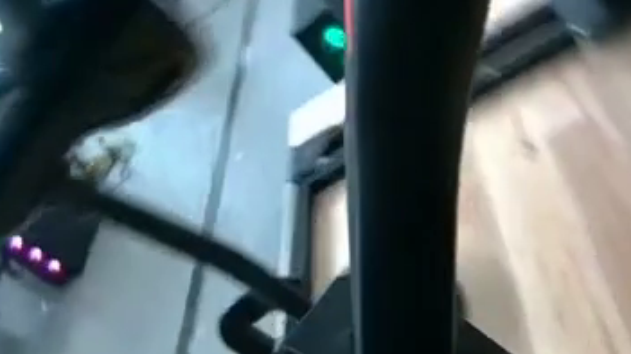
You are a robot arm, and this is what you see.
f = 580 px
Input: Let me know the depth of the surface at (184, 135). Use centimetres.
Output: 371.2cm
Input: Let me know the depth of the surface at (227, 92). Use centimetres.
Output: 369.8cm
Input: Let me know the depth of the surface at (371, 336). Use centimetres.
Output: 6.4cm
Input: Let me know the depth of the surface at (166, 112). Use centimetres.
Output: 420.4cm
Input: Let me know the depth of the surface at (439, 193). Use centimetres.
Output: 5.9cm
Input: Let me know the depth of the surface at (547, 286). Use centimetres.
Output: 39.0cm
